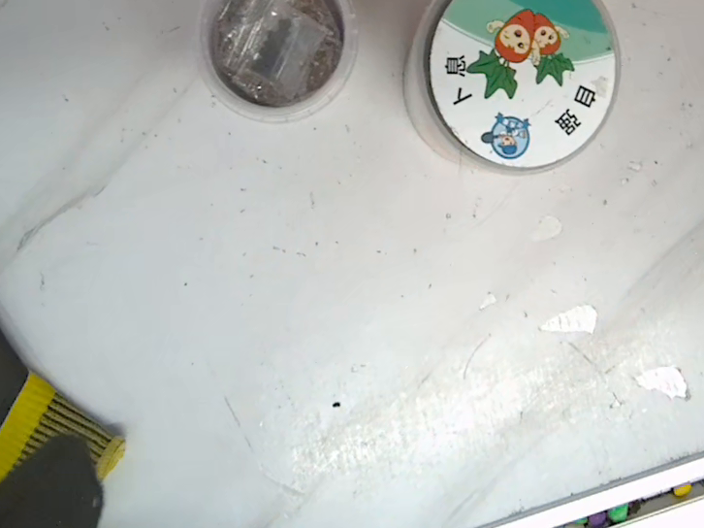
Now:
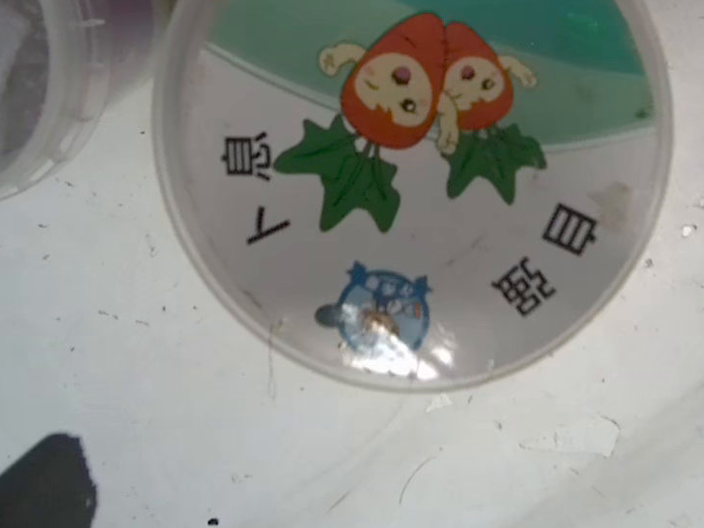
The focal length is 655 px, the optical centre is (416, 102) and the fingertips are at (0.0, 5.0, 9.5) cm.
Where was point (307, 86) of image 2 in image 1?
[481, 37]
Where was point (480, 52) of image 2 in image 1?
[547, 25]
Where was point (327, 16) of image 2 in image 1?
[489, 9]
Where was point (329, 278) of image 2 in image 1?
[487, 120]
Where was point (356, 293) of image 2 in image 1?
[498, 126]
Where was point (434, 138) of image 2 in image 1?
[530, 58]
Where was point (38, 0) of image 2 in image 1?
[340, 17]
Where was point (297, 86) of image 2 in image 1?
[477, 37]
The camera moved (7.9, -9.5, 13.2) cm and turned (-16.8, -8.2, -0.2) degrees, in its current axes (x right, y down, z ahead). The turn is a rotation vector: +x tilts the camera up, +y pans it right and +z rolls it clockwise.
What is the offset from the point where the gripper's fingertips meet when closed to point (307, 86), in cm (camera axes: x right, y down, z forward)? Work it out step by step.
In image 1: (481, 37)
Lens distortion: small
With the camera's turn undone = (481, 37) rotated by (16.8, 8.2, 0.2) degrees = (588, -173)
Shift in x = 588 - 307 = 281 px
Pixels from centre = 588 - 416 = 172 px
Depth = (focal length * move right - pixels from centre * move ahead) / shift = (655 * 7.9 - 172 * 13.2) / 281 = (5174.5 - 2270.4) / 281 = 2904.1 / 281 = 10.3 cm
Right of the camera = (x - centre x) * depth / focal length = (307 - 416) * 10.3 / 655 = -1.7 cm
Down from the camera = (y - centre y) * depth / focal length = (86 - 102) * 10.3 / 655 = -0.3 cm
Offset = (right, down, depth) - fingertips = (-1.7, -0.3, 10.3) - (0.0, 5.0, 9.5) = (-1.7, -5.3, 0.8) cm
Is that point where the fingertips would close? no
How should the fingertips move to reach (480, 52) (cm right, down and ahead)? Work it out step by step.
In image 1: (547, 25)
Lens distortion: small
With the camera's turn undone = (547, 25) rotated by (16.8, 8.2, 0.2) degrees = (665, -191)
Shift in y = -191 - 52 = -243 px
Pixels from centre = -191 - 102 = -293 px
Depth = (focal length * move down - pixels from centre * move ahead) / shift = (655 * (-9.5) - (-293) * 13.2) / (-243) = (-6222.5 - (-3867.6)) / (-243) = -2354.9 / (-243) = 9.7 cm
Right of the camera = (x - centre x) * depth / focal length = (480 - 416) * 9.7 / 655 = 0.9 cm
Down from the camera = (y - centre y) * depth / focal length = (52 - 102) * 9.7 / 655 = -0.7 cm
Offset = (right, down, depth) - fingertips = (0.9, -0.7, 9.7) - (0.0, 5.0, 9.5) = (0.9, -5.7, 0.2) cm
Is that point where the fingertips would close? no
